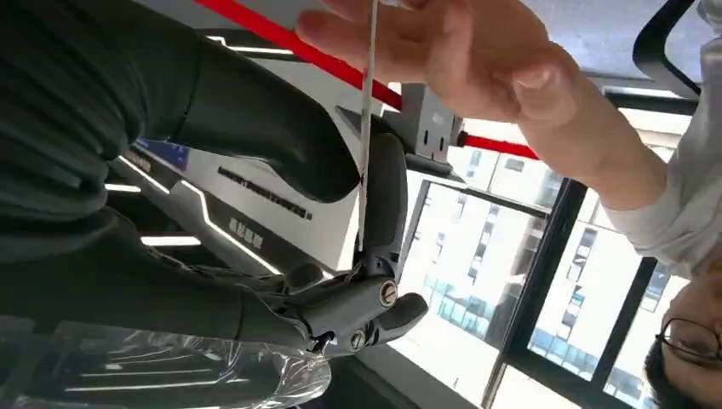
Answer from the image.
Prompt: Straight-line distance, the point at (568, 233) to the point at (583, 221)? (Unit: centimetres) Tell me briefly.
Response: Straight-line distance, the point at (568, 233) to the point at (583, 221): 14.7 centimetres.

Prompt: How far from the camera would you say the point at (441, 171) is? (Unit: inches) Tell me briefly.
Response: From where the picture was taken, the point at (441, 171) is about 50.2 inches away.

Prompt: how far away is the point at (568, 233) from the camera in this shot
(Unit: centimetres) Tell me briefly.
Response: In this image, the depth of the point at (568, 233) is roughly 291.1 centimetres.

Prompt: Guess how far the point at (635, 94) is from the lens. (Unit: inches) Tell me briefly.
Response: The camera is separated from the point at (635, 94) by 104.4 inches.

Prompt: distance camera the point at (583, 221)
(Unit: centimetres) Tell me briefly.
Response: The depth of the point at (583, 221) is 288.8 centimetres.

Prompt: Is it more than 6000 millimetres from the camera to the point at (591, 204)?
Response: no

